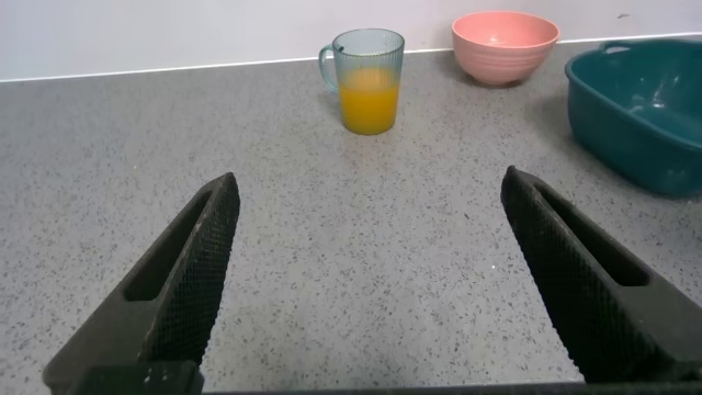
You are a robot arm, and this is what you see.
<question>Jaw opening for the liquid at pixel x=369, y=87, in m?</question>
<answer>0.068 m.</answer>
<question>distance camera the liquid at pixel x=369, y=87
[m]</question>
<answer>0.410 m.</answer>
